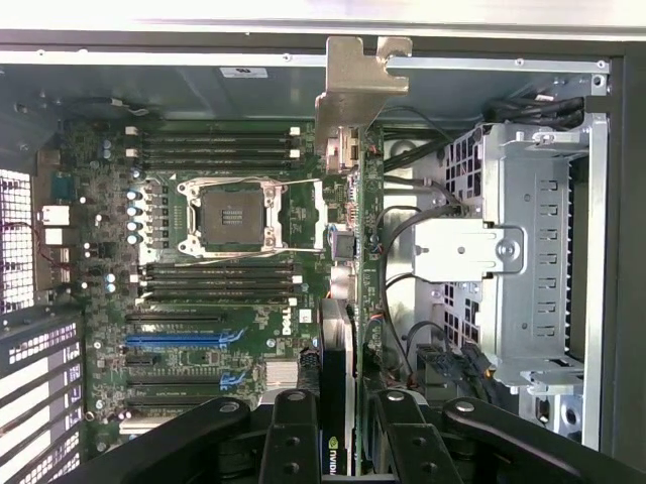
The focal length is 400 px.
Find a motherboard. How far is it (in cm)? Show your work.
Position in the image: (220, 229)
Edge pixels: (73, 289), (377, 289)
Span in pixels = 377 - 73 = 304 px
True span ≈ 28.7 cm
Depth = focal length * true span / span in pixels = 400 * 28.7 / 304 = 37.8 cm
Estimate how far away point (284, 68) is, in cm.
25.1
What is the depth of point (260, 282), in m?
0.377
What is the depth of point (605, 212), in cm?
24.1
